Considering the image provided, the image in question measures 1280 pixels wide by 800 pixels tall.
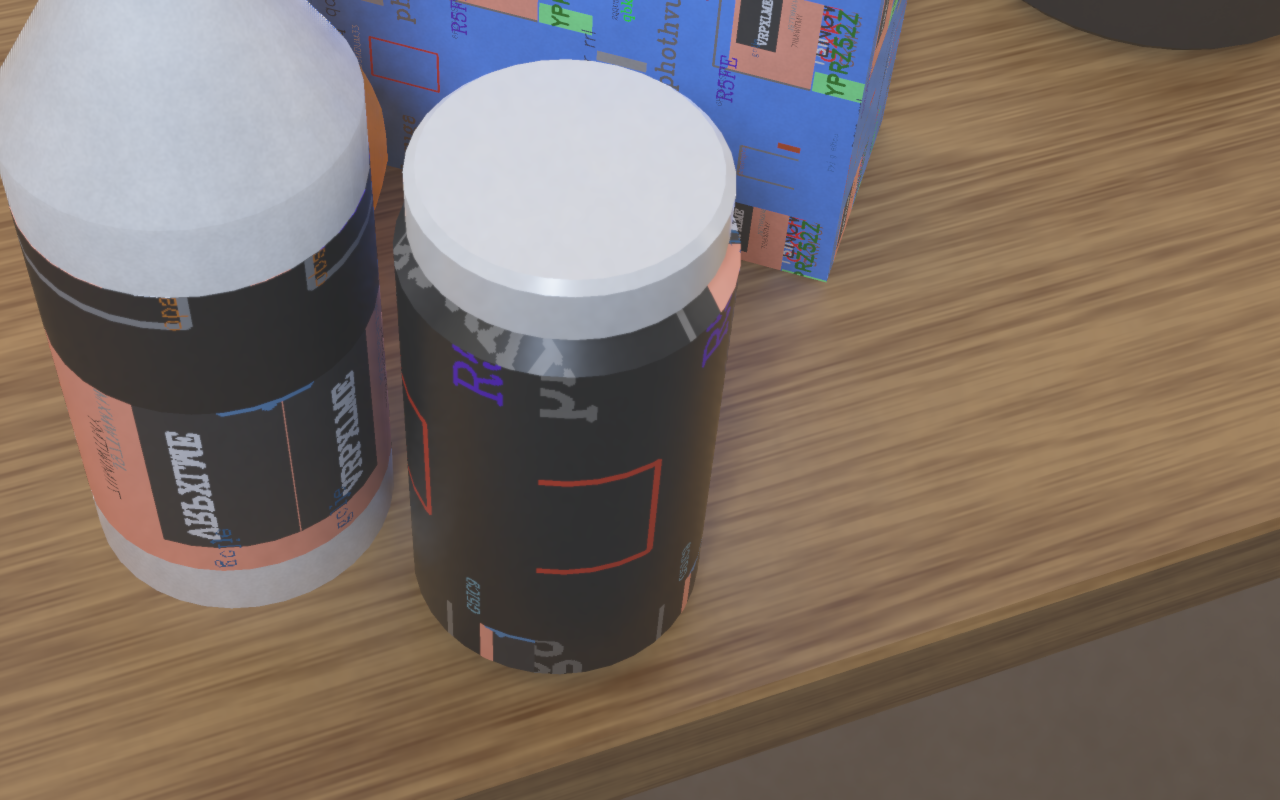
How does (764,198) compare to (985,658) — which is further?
(764,198)

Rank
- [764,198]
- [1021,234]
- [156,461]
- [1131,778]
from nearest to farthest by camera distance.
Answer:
[156,461]
[764,198]
[1021,234]
[1131,778]

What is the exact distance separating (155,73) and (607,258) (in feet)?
0.266

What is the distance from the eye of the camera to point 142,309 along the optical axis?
34.5cm

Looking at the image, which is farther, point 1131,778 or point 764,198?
point 1131,778

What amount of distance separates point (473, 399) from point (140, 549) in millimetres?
110

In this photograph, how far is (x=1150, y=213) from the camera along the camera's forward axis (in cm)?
51.5

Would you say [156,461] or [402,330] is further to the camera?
[156,461]

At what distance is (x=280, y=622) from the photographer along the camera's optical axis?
42.1 centimetres

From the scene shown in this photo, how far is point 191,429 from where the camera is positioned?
1.220 feet

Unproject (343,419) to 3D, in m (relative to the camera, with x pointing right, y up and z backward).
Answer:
(-0.061, -0.004, -0.392)

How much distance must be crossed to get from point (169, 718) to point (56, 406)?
91mm

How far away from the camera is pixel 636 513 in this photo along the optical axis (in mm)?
370

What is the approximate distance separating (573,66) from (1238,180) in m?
0.247

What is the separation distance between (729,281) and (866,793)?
0.857m

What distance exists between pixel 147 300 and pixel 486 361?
0.063m

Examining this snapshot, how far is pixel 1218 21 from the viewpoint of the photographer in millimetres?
544

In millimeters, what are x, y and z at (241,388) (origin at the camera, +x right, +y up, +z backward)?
(-76, 2, -365)

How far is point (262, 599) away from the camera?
42.1 cm

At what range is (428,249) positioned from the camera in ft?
1.076

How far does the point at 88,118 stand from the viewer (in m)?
0.323

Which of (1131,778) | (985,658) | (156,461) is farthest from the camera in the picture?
(1131,778)

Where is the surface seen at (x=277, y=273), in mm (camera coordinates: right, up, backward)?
(-65, 23, -347)
